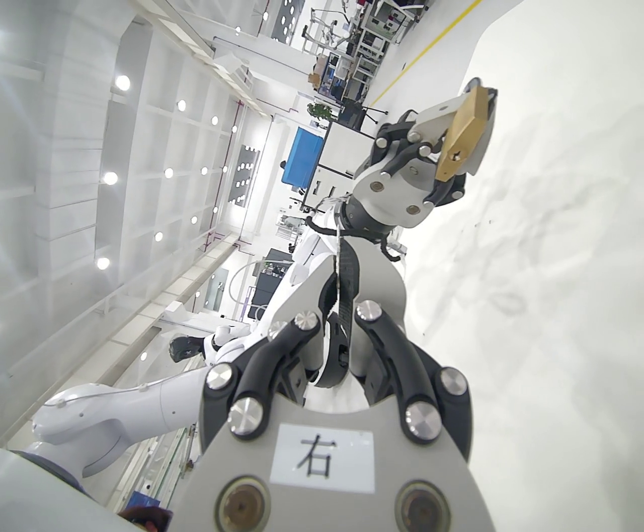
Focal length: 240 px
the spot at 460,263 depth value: 0.315 m.
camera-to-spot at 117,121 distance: 2.782 m.
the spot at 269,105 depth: 5.495 m.
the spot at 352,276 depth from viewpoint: 0.108 m.
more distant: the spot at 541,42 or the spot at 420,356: The spot at 541,42.
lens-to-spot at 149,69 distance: 2.938 m.
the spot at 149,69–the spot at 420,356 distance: 4.469 m.
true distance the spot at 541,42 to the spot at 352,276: 0.395 m.
